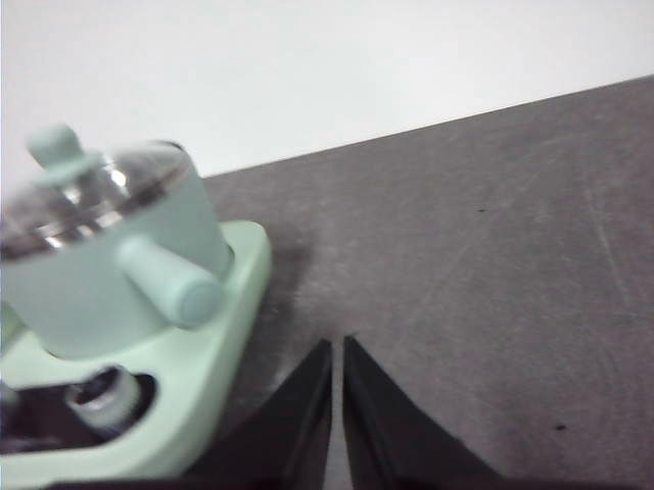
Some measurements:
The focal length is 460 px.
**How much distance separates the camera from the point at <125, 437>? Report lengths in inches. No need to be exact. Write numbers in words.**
Nine inches

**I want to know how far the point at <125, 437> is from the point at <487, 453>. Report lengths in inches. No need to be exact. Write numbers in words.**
Seven inches

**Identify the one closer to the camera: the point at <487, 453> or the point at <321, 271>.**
The point at <487, 453>

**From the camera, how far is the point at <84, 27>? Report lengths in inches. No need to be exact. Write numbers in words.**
Twenty-six inches

